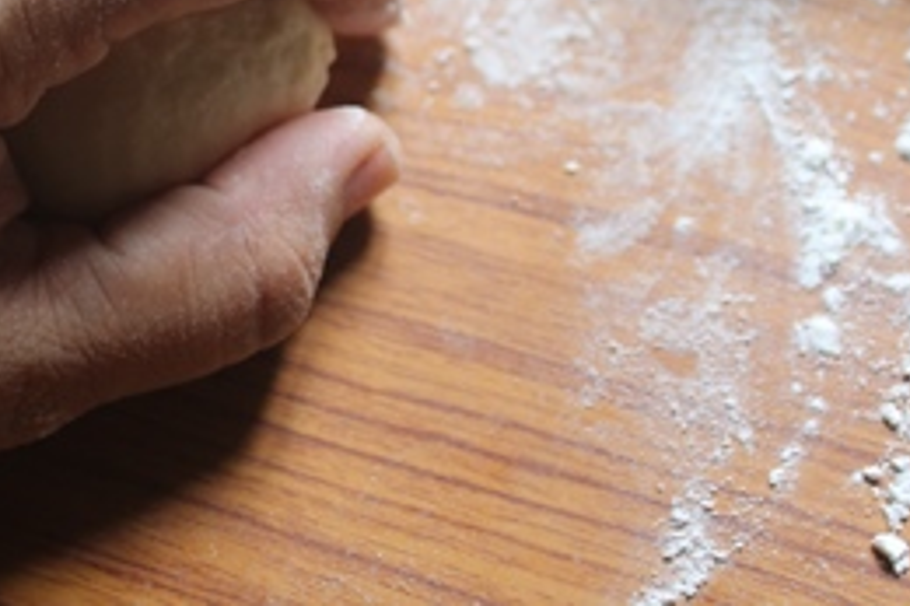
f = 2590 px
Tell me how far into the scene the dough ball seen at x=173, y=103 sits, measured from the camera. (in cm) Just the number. 32.6
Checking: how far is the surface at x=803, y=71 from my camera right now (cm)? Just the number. 35.7
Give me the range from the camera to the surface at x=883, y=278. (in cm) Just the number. 34.3
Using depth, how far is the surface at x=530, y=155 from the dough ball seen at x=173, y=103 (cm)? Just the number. 5.6
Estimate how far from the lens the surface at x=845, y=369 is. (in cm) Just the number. 33.7
